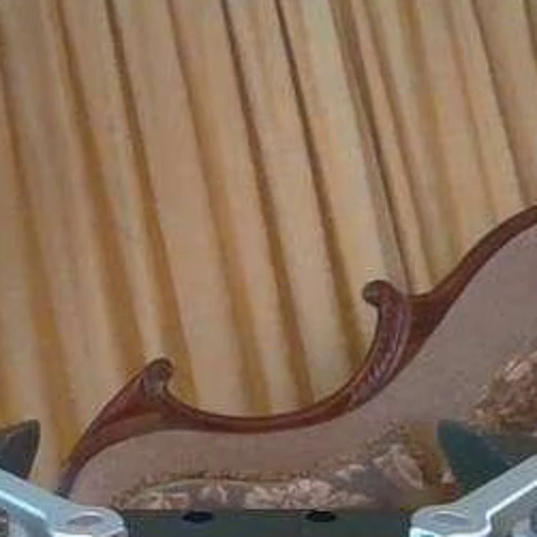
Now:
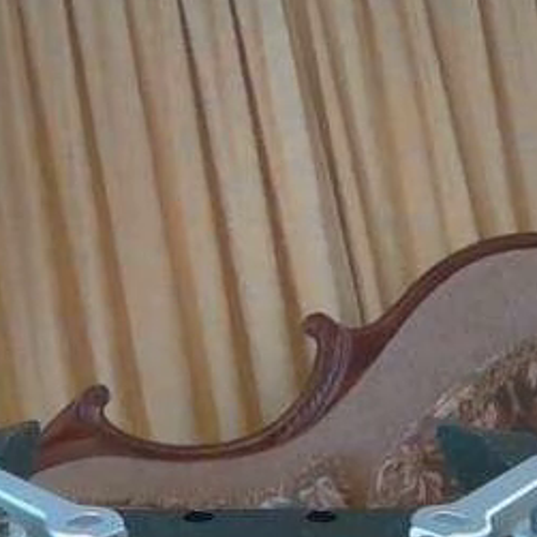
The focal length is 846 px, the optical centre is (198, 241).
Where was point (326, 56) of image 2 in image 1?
[366, 23]
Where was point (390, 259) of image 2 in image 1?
[436, 227]
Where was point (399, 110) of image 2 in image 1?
[440, 76]
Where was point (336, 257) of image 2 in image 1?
[383, 226]
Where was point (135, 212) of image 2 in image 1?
[179, 186]
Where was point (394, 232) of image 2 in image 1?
[438, 199]
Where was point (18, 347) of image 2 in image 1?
[65, 325]
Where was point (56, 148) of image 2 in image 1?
[97, 123]
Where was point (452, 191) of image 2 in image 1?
[495, 157]
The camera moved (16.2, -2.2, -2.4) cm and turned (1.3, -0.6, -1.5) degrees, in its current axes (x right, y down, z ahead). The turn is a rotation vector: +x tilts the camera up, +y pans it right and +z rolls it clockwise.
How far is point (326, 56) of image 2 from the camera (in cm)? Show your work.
Same point in image 1: (366, 23)
Lens distortion: small
With the camera's turn undone = (366, 23) rotated by (-1.3, 0.6, 1.5) degrees = (380, 47)
Disparity in x = 380 - 326 = 54 px
Pixels from centre = 380 - 198 = 182 px
Depth = (focal length * move right - pixels from centre * move ahead) / disparity = (846 * 16.2 - 182 * (-2.4)) / 54 = (13705.2 - (-436.8)) / 54 = 14142 / 54 = 261.9 cm
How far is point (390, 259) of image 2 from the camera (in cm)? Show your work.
Same point in image 1: (436, 227)
Lens distortion: small
With the camera's turn undone = (436, 227) rotated by (-1.3, 0.6, 1.5) degrees = (446, 253)
Disparity in x = 446 - 390 = 56 px
Pixels from centre = 446 - 198 = 248 px
Depth = (focal length * move right - pixels from centre * move ahead) / disparity = (846 * 16.2 - 248 * (-2.4)) / 56 = (13705.2 - (-595.2)) / 56 = 14300.4 / 56 = 255.4 cm
